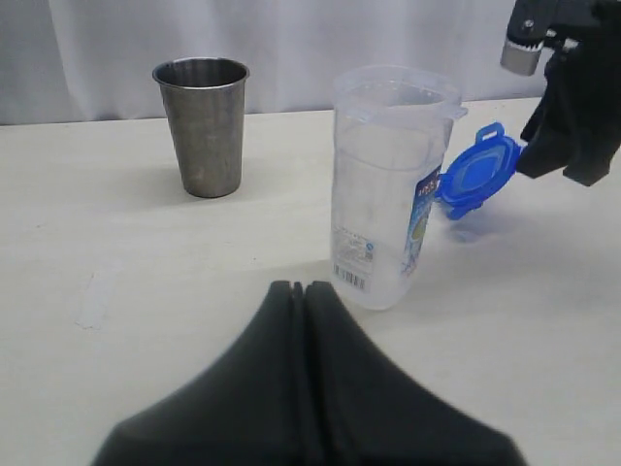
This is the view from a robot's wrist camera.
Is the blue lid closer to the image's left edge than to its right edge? no
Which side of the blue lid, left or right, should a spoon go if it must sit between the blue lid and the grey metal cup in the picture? left
